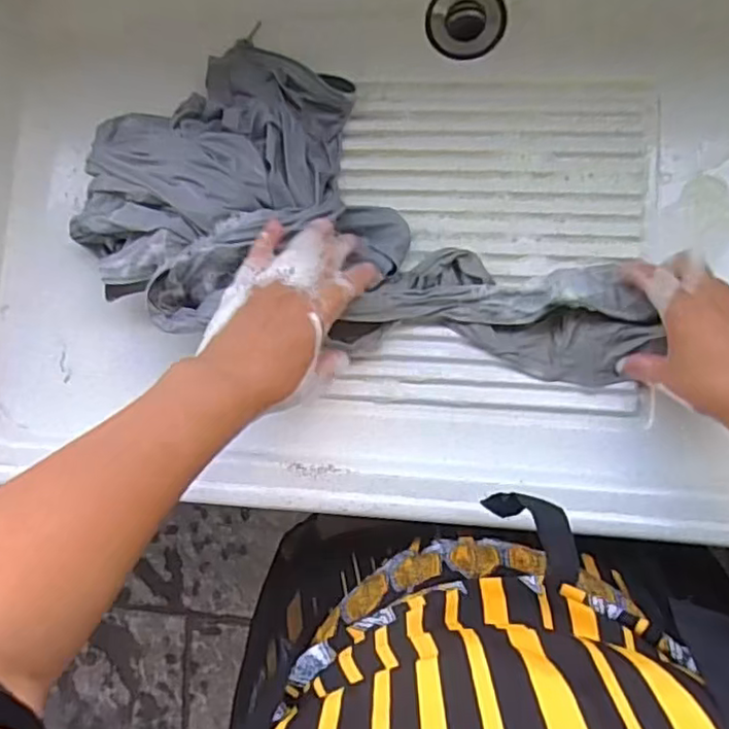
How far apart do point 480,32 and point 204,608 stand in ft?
3.846

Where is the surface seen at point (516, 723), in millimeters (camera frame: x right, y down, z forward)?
(48, 113, 206)

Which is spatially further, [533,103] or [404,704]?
[533,103]

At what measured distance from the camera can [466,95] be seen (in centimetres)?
55.6

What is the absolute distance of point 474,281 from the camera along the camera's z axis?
519 mm

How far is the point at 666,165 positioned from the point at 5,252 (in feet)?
1.856

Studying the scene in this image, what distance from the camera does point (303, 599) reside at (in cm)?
55.0

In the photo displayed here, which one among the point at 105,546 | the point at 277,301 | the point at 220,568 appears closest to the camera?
the point at 105,546

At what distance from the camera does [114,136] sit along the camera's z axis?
53.6 cm

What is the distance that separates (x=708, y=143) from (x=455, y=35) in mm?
227

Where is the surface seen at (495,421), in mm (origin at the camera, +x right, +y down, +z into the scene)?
(104, 45, 522)

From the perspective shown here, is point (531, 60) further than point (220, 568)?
No

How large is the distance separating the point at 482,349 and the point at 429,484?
0.114 metres

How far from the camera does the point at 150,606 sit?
1340 millimetres

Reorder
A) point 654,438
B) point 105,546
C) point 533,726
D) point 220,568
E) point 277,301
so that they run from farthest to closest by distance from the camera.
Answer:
1. point 220,568
2. point 654,438
3. point 277,301
4. point 105,546
5. point 533,726

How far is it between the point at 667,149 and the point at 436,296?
22.6 centimetres

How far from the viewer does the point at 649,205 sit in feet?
1.717

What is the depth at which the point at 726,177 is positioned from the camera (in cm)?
52.0

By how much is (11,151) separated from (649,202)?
0.542m

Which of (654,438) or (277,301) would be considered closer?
(277,301)

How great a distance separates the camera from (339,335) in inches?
21.32

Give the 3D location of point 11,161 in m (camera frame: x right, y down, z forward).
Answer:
(-0.310, -0.179, 0.578)

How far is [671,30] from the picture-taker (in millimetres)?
539
